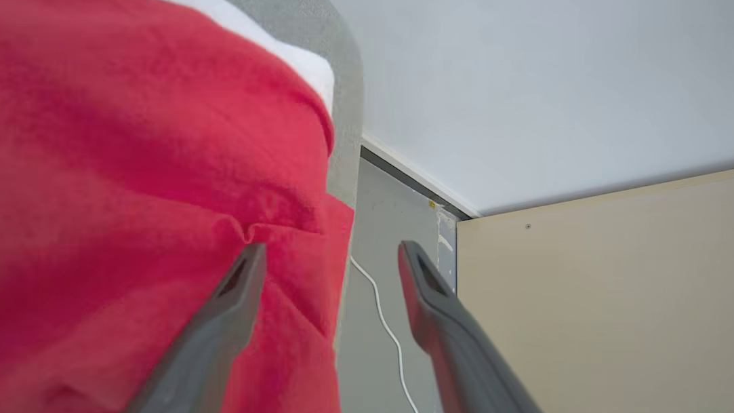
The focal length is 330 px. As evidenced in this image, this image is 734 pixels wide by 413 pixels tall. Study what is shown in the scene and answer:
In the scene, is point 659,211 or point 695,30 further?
point 659,211

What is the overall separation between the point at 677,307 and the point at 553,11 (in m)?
0.505

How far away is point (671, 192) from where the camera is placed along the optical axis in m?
0.602

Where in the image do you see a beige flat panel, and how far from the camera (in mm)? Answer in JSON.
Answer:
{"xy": [619, 325], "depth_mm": 599}

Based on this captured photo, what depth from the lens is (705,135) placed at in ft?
1.830

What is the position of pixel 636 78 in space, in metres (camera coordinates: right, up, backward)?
(0.388, 0.184, -0.514)

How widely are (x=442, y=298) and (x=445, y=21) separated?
20.17 inches

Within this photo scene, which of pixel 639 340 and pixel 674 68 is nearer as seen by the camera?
pixel 674 68

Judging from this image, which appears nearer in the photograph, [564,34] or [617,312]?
[564,34]

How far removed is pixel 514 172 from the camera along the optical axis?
738mm

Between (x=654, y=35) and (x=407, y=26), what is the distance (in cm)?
32.0

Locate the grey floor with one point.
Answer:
(376, 407)

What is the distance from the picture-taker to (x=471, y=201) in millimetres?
866

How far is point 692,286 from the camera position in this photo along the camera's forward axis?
0.542 m

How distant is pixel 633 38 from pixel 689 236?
337 millimetres

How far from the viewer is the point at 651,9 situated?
439 millimetres

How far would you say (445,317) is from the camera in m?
0.079

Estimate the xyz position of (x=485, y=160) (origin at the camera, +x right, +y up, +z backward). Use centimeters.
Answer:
(24.6, 9.4, -72.4)

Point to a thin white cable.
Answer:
[379,307]

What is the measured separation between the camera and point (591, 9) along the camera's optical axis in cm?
45.7
